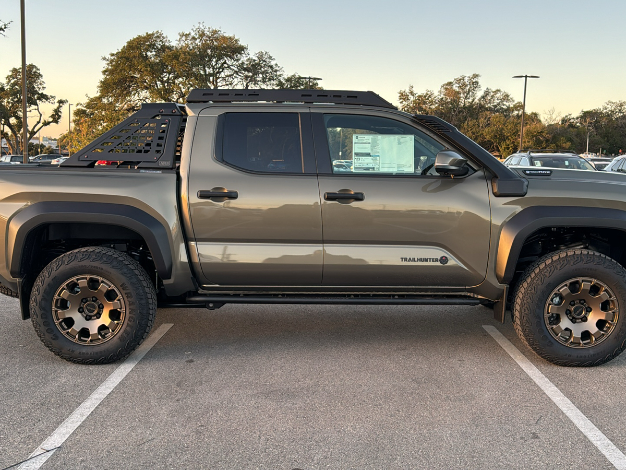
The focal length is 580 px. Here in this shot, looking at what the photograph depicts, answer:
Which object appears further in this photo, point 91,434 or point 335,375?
point 335,375

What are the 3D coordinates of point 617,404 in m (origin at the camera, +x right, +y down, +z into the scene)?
(1.93, 1.07, 3.67)

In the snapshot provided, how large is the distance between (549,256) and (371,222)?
53.9 inches

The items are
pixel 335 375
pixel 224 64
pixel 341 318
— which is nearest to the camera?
pixel 335 375

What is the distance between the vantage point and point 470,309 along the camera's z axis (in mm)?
6043

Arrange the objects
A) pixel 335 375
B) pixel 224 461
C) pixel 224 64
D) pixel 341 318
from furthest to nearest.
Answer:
pixel 224 64 → pixel 341 318 → pixel 335 375 → pixel 224 461

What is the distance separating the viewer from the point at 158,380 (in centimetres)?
402

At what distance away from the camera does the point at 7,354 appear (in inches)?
179

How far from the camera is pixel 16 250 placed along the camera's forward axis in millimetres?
4258

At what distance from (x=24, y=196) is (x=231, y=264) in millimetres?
1585

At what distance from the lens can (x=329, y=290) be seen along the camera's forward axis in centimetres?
445

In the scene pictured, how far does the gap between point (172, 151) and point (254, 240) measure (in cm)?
96

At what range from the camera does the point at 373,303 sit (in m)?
4.40

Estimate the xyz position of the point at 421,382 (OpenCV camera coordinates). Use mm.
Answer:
(750, 1015, 3996)

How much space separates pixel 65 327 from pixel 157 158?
4.72 feet

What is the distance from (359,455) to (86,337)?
236 centimetres

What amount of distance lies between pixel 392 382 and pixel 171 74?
3798cm

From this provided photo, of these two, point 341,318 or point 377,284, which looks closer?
point 377,284

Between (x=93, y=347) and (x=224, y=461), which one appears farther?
(x=93, y=347)

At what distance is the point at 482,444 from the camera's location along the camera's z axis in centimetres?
312

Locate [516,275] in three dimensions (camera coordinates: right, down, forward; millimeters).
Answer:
(1710, 340, 4879)

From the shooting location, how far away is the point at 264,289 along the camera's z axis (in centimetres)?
448

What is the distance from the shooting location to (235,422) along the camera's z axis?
133 inches
